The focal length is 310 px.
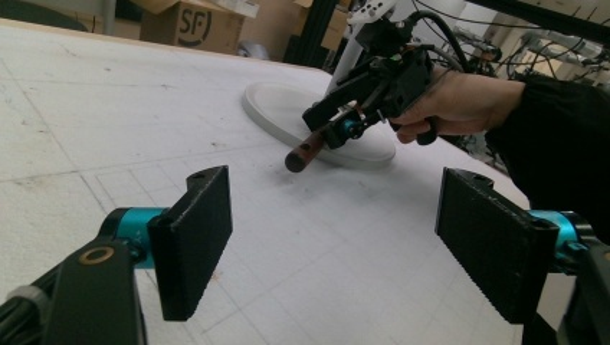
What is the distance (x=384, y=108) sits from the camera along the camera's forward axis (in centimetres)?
30.2

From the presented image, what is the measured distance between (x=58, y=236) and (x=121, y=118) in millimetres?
144

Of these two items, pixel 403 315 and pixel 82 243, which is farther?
pixel 403 315

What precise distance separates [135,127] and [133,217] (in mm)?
221

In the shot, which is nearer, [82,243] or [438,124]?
[82,243]

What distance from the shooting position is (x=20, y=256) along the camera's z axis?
134mm

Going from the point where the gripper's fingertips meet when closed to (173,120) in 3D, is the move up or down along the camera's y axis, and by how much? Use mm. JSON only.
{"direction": "up", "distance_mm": 58}

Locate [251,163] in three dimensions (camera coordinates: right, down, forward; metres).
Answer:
(-0.049, -0.009, 0.284)

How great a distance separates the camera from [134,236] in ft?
0.231

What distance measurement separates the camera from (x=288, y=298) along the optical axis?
0.171 m

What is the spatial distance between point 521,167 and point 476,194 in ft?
0.998

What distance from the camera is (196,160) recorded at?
254mm

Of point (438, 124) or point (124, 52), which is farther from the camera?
point (124, 52)

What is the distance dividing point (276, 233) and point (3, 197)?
5.81 inches

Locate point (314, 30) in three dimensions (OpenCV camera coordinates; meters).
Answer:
(0.062, -0.970, 2.127)

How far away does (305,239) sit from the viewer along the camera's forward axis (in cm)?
22.1

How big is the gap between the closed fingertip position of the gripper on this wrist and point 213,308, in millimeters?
86

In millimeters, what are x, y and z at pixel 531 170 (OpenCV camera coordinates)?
(234, -3, 321)

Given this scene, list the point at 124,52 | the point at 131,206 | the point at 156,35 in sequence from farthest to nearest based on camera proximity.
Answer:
the point at 156,35 → the point at 124,52 → the point at 131,206

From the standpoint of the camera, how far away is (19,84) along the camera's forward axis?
25.0cm

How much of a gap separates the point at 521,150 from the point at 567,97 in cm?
6.2

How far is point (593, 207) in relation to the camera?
29.6 centimetres

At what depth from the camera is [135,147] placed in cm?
23.7

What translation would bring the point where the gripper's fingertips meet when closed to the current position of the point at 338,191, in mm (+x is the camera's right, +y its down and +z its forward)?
(23, 11, 189)

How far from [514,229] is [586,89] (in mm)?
339

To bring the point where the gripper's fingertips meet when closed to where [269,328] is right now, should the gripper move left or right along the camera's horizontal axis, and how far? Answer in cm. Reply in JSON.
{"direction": "left", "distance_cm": 2.7}

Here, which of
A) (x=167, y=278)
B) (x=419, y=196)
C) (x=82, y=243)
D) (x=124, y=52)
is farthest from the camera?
(x=124, y=52)
